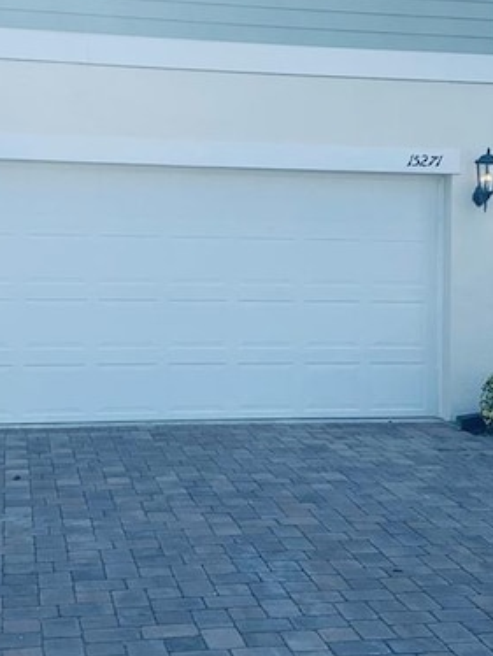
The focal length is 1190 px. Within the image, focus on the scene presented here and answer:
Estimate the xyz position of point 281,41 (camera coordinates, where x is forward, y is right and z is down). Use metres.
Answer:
(9.78, 0.29, -2.40)

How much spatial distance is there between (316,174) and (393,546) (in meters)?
4.29

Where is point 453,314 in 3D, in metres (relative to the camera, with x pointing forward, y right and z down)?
(10.17, 1.77, -0.12)

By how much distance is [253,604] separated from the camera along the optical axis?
557 cm

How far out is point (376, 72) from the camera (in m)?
9.95

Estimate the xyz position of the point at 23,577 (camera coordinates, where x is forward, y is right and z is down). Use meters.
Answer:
(5.86, -1.08, 1.21)

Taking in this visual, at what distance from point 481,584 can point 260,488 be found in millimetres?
2160

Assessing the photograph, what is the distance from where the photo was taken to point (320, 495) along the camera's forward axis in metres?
7.68

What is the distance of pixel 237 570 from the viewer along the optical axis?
6.06 meters

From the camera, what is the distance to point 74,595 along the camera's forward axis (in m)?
5.62

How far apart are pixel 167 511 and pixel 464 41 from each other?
5192 mm

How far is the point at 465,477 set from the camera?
27.2 ft

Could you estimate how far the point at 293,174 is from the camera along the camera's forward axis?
10041mm

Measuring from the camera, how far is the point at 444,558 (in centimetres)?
637

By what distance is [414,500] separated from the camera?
762cm
